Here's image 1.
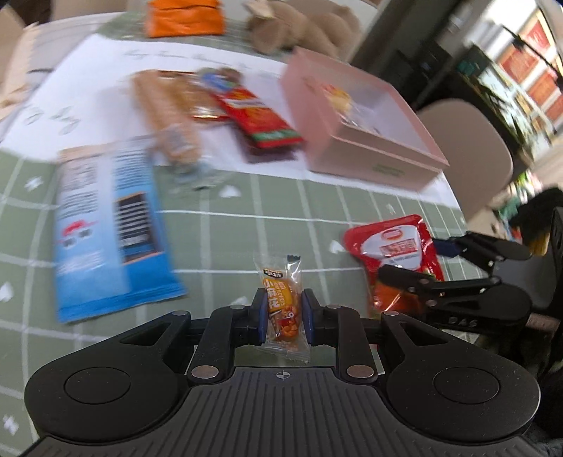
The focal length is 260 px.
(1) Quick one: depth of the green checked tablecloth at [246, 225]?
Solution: 21.4 cm
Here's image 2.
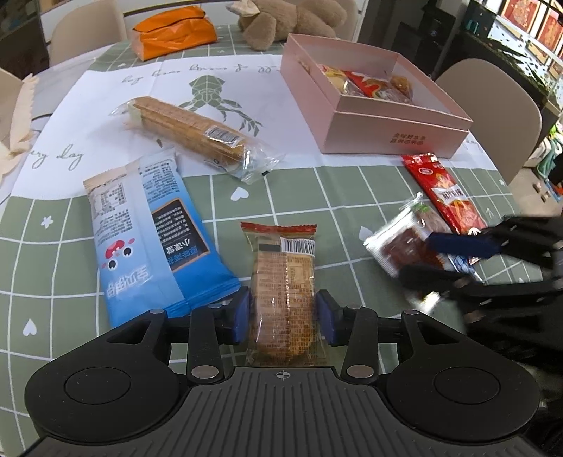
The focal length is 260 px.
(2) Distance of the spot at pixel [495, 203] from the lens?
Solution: 26.5 cm
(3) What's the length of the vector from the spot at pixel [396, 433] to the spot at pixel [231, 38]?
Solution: 60.3 cm
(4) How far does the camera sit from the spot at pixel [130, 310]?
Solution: 14.1 cm
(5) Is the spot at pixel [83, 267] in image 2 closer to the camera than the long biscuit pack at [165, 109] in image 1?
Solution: Yes
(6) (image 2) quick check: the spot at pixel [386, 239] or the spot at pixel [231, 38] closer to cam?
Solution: The spot at pixel [386, 239]
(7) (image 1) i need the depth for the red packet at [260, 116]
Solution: 27.2 cm
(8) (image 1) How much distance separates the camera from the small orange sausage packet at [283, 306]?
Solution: 14.0 cm
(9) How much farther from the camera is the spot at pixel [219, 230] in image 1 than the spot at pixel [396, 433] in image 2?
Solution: 16.4 cm
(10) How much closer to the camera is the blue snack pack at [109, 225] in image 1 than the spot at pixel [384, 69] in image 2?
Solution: 20.1 cm
